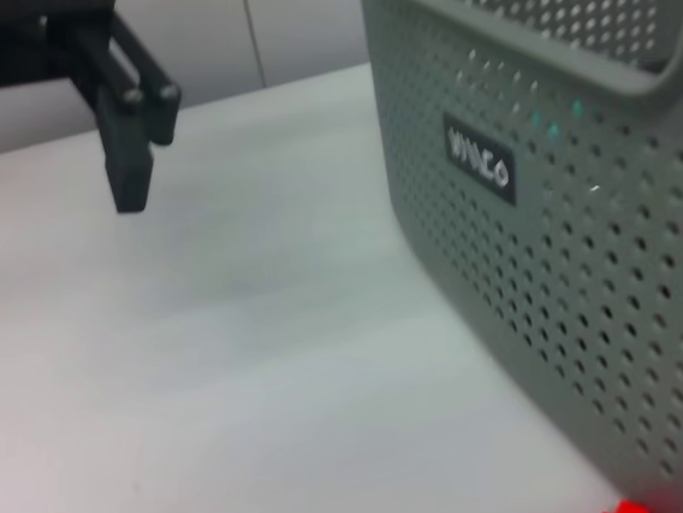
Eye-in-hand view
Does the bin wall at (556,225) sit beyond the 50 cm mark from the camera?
No.
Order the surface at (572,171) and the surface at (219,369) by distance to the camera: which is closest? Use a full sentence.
Of the surface at (572,171) and the surface at (219,369), the camera is closer to the surface at (572,171).
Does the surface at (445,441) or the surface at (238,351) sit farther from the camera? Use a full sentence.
Between the surface at (445,441) and the surface at (238,351), the greater distance from the camera belongs to the surface at (238,351).
